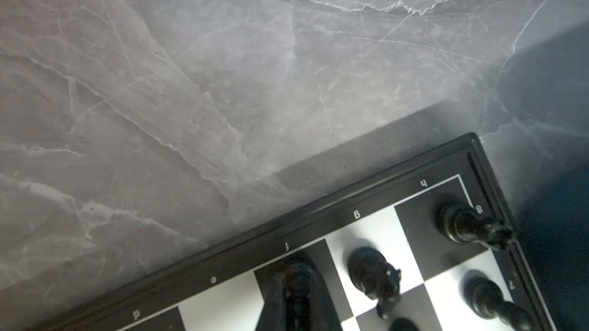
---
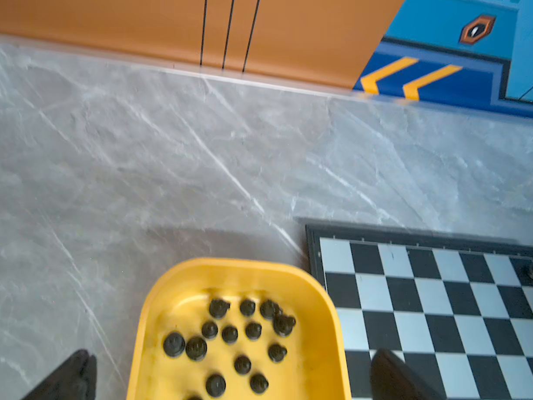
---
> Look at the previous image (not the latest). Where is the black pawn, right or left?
right
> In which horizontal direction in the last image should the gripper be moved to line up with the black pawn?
left
